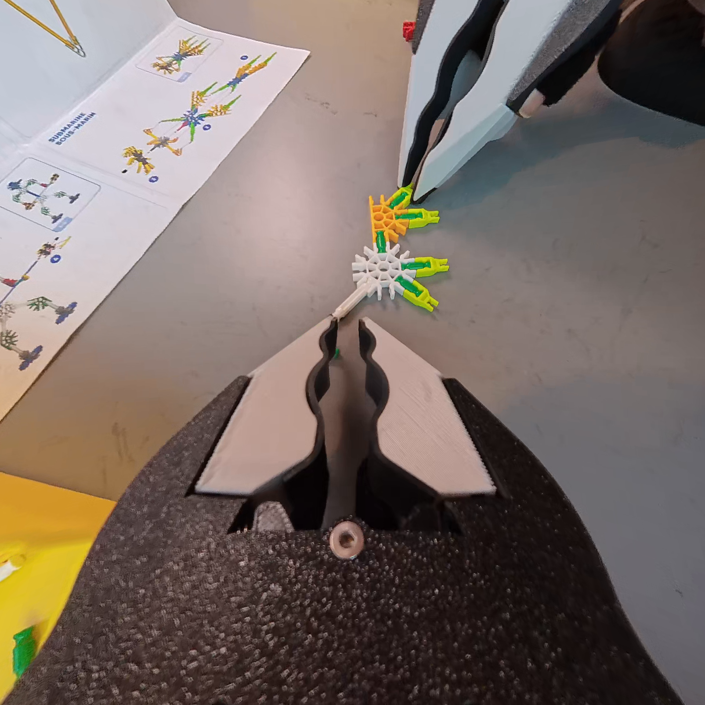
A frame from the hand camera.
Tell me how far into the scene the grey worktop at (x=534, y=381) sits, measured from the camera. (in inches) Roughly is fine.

6 in

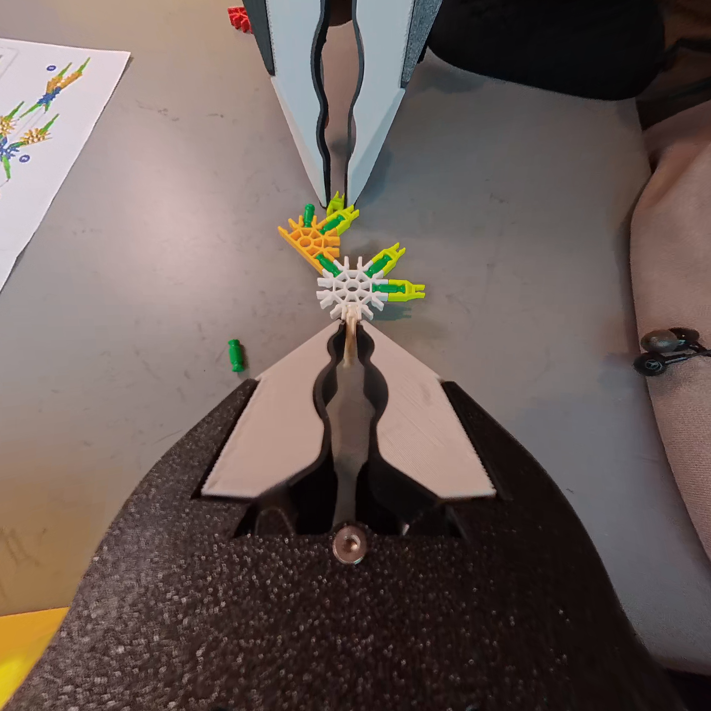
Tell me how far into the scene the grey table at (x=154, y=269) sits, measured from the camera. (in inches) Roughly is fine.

7 in

